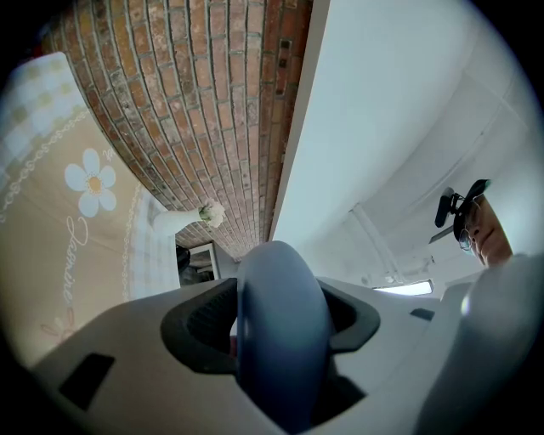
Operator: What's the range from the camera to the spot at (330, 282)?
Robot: approx. 90 millimetres
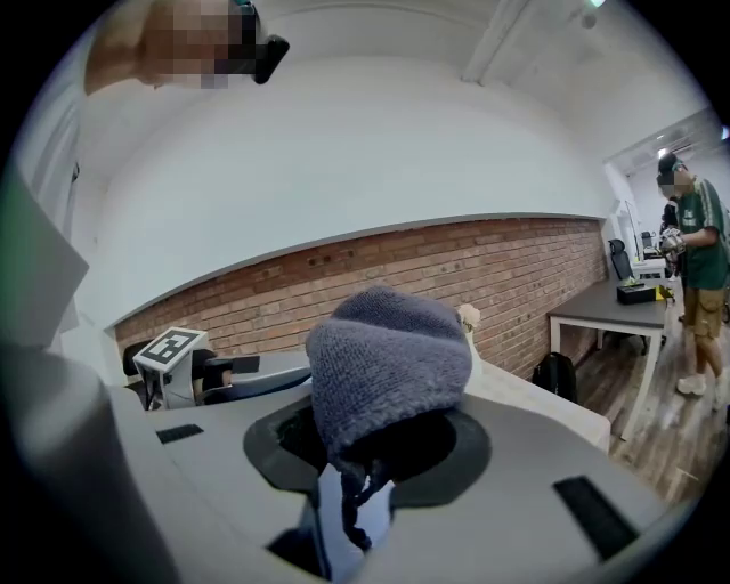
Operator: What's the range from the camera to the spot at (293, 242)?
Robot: approx. 688 millimetres
